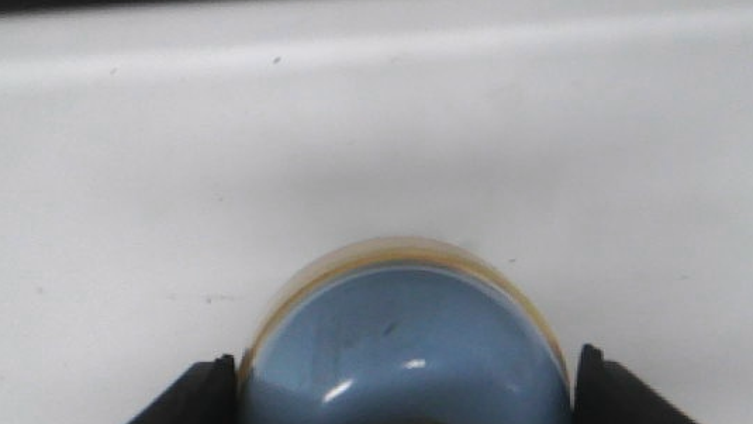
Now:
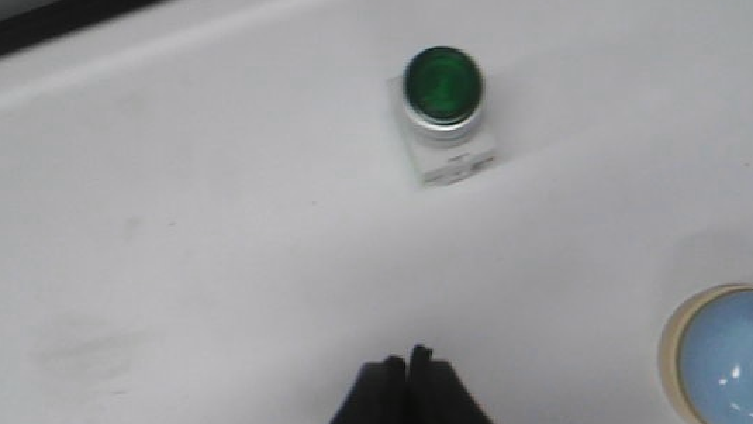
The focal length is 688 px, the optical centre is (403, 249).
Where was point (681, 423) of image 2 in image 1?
out of view
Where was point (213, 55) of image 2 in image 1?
[593, 54]
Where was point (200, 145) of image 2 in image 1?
[553, 164]
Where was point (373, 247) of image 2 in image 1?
[732, 341]
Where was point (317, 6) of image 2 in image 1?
[731, 24]
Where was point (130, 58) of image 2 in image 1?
[492, 32]
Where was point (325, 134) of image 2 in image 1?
[706, 188]
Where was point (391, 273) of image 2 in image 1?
[746, 379]
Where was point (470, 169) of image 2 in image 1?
out of view
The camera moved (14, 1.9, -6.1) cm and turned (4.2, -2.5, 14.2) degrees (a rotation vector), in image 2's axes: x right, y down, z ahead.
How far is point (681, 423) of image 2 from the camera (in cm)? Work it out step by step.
Match in image 1: out of view, so can't triangulate
Depth by eye ~ 27.8 cm
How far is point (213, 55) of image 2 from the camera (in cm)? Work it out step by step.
Match in image 1: (593, 54)
Lens distortion: small
Without the rotation = (593, 54) rotated by (-4.2, 2.5, -14.2) degrees = (574, 61)
Shift in x = 574 - 213 = 361 px
Pixels from centre = 574 - 403 = 171 px
Depth = (focal length * move right - pixels from centre * move ahead) / shift = (688 * 14 - 171 * (-6.1)) / 361 = (9632 - (-1043.1)) / 361 = 10675.1 / 361 = 29.6 cm
